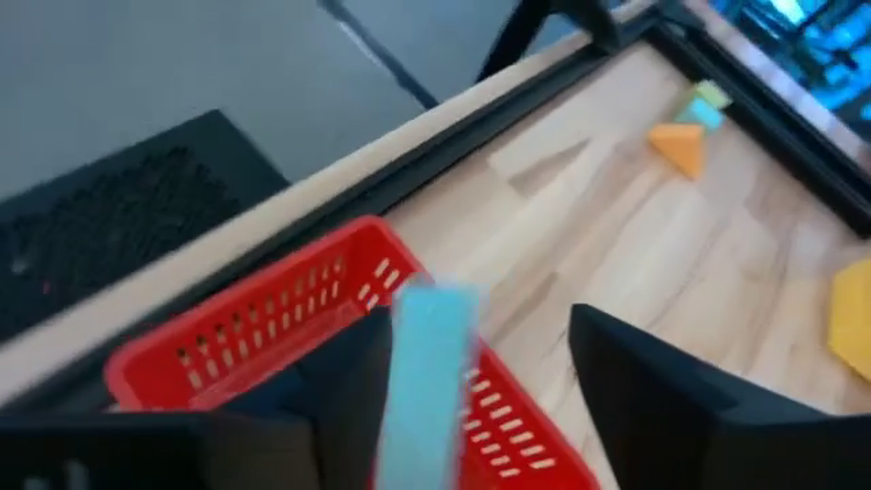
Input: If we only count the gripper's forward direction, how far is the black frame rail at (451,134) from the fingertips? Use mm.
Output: 195 millimetres
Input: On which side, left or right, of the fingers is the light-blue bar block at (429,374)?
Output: Left
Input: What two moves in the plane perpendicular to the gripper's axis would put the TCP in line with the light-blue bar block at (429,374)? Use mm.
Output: 14 millimetres left, 44 millimetres down
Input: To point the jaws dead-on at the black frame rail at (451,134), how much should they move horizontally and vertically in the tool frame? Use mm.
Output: 4 millimetres left, 28 millimetres up
